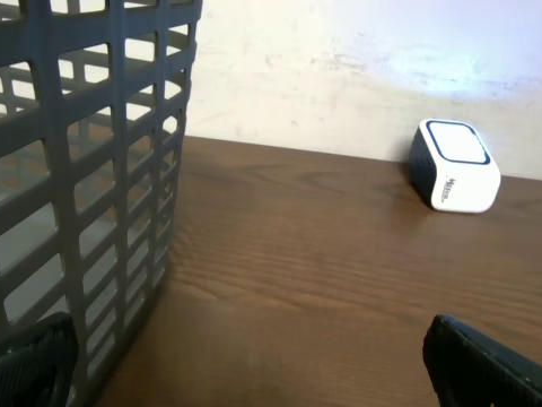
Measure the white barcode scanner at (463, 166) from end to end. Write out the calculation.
Real span ≈ 11.5 cm
Endpoints: (408, 163), (497, 168)
Span in pixels = sqrt((497 - 408)^2 + (168 - 163)^2) = 89 px
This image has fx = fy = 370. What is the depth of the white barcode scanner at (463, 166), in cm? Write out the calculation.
Depth = focal length * real span / span in pixels = 370 * 11.5 / 89 = 47.8 cm
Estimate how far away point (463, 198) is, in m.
0.469
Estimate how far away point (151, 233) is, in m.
0.235
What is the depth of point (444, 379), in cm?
8.7
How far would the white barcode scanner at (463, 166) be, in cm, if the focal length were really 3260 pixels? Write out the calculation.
Depth = focal length * real span / span in pixels = 3260 * 11.5 / 89 = 421.2 cm
